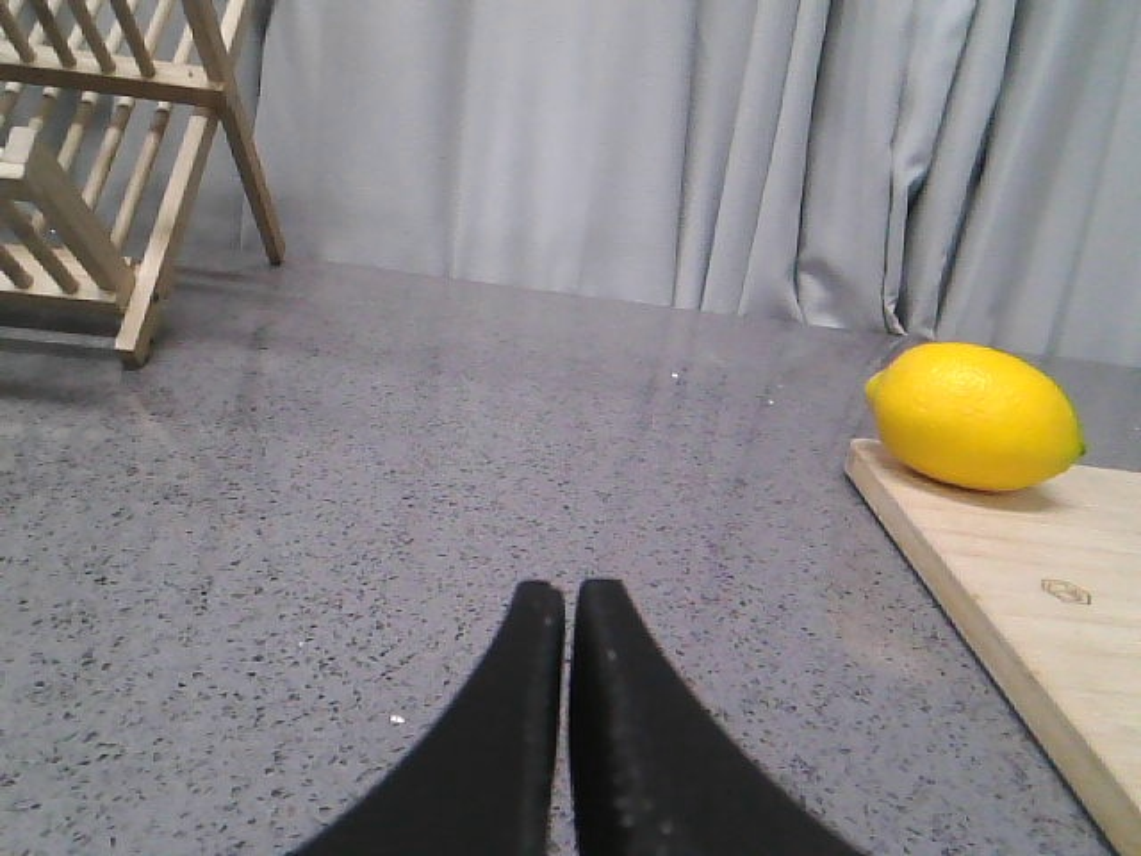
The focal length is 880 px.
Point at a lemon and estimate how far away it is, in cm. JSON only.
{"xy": [968, 414], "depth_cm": 37.5}
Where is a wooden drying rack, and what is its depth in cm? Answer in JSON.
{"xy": [73, 239], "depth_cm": 40.1}
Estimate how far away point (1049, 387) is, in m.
0.381
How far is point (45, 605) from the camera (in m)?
0.266
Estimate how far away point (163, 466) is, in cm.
36.1
